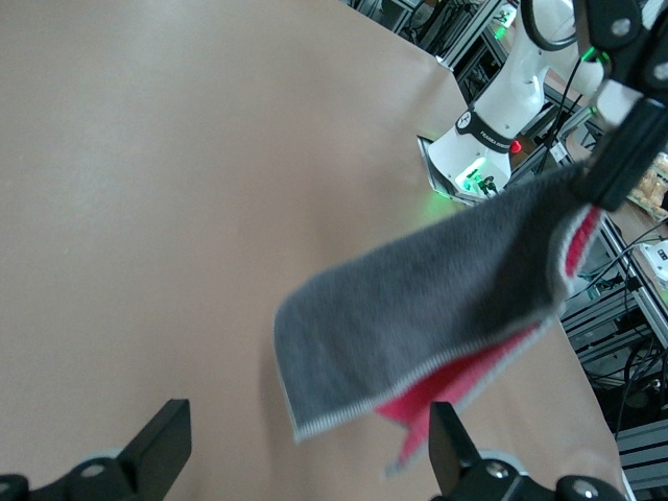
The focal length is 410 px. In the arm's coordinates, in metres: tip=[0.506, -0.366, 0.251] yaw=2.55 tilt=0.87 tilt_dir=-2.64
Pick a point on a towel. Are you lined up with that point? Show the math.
Towel: at (411, 324)
Spot straight below the gripper: (186, 490)
Offset right in the image ≈ 0.077 m
Offset up in the image ≈ 0.068 m
Image right, in the arm's axes = (cos(yaw), sin(yaw)) = (cos(2.55), sin(2.55)) = (-0.830, 0.558)
Image up, in the arm's axes = (-sin(yaw), cos(yaw)) = (-0.558, -0.830)
Move = offset right × image right + offset up × image up = 0.077 × (-0.830, 0.558) + 0.068 × (-0.558, -0.830) = (-0.102, -0.013) m
Target = tip + move = (0.506, -0.366) + (-0.102, -0.013) = (0.404, -0.379) m
Distance to move = √((-0.102)² + (-0.013)²) = 0.103 m
Lined up (within 0.02 m)? 0.103 ≥ 0.02, so no
